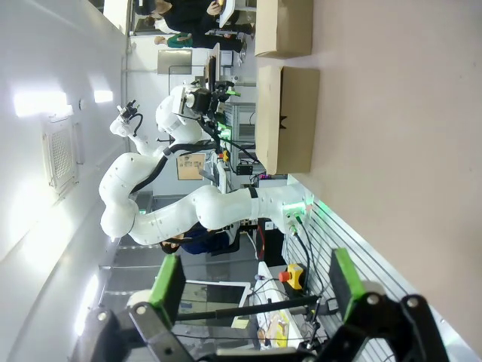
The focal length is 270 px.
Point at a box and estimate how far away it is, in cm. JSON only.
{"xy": [287, 88], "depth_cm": 58.8}
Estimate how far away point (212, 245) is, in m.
2.974
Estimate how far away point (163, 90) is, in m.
5.745
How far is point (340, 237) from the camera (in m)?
0.736
